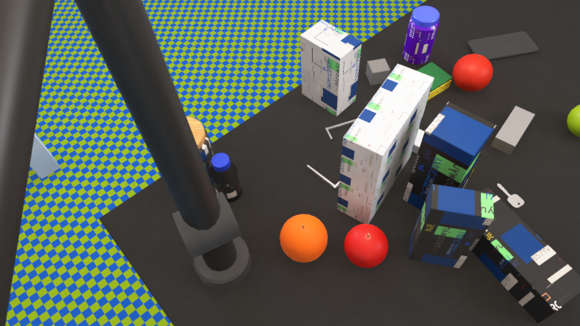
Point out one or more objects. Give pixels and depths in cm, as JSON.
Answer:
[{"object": "block", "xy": [512, 130], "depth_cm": 84.4}, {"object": "box", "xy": [329, 66], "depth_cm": 82.7}, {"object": "jar", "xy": [421, 35], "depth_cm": 92.4}]

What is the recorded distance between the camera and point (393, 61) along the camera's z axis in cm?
100.6

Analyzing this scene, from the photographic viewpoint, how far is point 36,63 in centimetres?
27.2

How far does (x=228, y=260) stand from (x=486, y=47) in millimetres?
751

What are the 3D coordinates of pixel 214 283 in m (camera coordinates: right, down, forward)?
(-0.118, 0.189, 0.694)

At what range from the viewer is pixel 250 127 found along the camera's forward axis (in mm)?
913

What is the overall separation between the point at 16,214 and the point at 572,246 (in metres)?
0.794

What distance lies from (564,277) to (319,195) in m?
0.398

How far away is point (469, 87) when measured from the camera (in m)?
0.909

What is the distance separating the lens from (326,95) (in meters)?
0.895

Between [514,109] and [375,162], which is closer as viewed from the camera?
[375,162]

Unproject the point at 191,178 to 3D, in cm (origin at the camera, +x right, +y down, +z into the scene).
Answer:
(-11.6, 1.9, 52.3)

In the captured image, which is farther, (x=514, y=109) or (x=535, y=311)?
(x=514, y=109)

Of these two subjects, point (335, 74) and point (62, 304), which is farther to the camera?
point (62, 304)

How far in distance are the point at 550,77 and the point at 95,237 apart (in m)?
1.548

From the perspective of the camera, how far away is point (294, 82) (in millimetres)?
2090

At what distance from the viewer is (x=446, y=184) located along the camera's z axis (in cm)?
68.8

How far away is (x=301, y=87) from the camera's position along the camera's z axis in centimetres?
94.4
